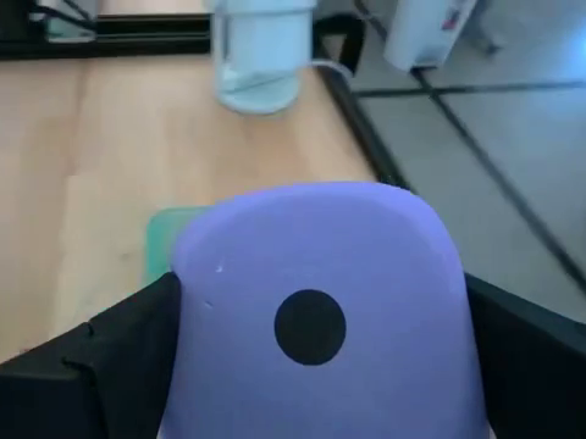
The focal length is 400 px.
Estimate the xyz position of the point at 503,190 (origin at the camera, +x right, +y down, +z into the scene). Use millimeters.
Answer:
(854, -116, 1643)

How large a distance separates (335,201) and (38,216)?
0.313m

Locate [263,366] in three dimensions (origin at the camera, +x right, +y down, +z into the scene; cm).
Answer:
(-0.7, 3.5, 9.3)

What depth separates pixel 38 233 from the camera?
12.20 inches

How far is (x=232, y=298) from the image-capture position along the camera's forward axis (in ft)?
0.316

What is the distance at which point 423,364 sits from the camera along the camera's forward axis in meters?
0.091

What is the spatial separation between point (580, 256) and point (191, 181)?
1.601 meters

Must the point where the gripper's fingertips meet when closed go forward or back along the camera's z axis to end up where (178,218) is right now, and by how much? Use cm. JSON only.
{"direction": "forward", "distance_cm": 15.8}

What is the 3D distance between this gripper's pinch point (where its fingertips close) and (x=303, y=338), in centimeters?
1.8

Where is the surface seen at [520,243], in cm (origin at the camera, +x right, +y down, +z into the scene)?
(83.3, 8.8, 148.1)

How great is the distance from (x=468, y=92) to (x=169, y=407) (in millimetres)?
2287

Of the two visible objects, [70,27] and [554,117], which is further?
[554,117]

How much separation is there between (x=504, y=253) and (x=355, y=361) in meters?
1.543

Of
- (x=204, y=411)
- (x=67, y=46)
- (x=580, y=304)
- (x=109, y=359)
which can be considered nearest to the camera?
(x=109, y=359)

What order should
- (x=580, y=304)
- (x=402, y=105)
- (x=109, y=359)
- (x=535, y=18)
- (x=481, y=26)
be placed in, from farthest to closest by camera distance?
(x=535, y=18)
(x=481, y=26)
(x=402, y=105)
(x=580, y=304)
(x=109, y=359)

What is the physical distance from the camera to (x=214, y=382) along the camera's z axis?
0.304 ft

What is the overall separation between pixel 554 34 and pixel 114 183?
3077 millimetres

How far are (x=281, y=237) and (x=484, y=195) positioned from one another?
1698 millimetres

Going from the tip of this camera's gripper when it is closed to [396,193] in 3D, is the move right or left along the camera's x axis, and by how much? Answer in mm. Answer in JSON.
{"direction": "right", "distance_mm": 21}

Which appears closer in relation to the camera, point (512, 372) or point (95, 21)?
point (512, 372)

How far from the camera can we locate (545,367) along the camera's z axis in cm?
7.2

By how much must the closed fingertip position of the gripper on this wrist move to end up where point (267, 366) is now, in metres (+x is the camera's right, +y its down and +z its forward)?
(-0.012, 0.016, -0.017)

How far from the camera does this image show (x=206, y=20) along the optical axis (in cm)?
50.2

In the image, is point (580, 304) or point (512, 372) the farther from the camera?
point (580, 304)

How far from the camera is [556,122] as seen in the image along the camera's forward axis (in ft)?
6.533

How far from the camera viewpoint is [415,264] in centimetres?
9.6

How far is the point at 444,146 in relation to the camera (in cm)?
177.4
